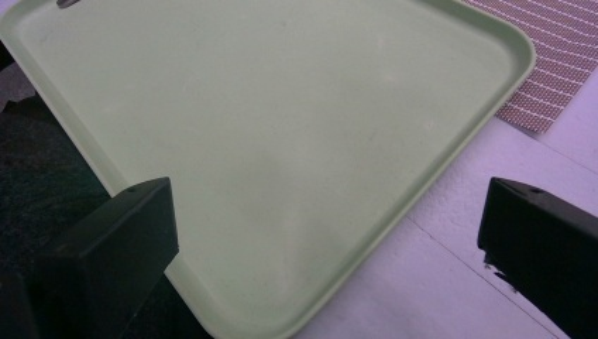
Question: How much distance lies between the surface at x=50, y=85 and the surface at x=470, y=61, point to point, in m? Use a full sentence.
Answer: The straight-line distance between the surface at x=50, y=85 and the surface at x=470, y=61 is 0.321 m.

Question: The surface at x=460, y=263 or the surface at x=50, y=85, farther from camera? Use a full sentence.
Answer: Checking the surface at x=460, y=263 against the surface at x=50, y=85, the farther from the camera turns out to be the surface at x=50, y=85.

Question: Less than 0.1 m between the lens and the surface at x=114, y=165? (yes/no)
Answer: No.

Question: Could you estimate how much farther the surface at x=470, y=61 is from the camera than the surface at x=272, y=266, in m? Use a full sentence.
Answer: Along the optical axis, the surface at x=470, y=61 is offset behind the surface at x=272, y=266 by 0.047 m.

